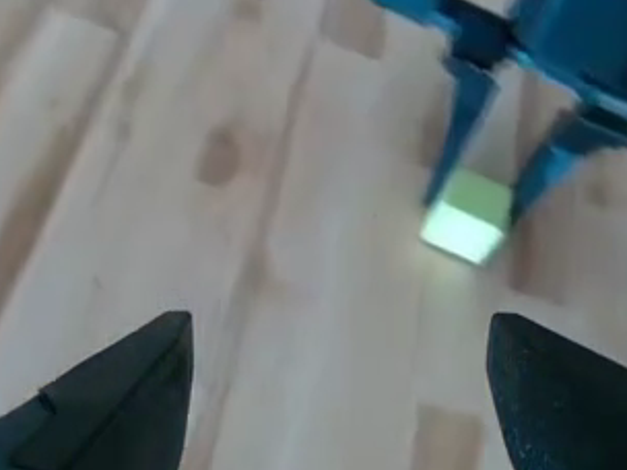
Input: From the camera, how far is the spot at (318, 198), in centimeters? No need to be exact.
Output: 33
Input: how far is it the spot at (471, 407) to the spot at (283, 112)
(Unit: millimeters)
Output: 171
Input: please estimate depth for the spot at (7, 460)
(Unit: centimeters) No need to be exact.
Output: 6
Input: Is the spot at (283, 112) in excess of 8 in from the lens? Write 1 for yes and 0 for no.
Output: 1
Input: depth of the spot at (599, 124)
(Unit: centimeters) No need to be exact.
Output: 30
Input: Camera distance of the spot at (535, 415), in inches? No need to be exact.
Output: 4
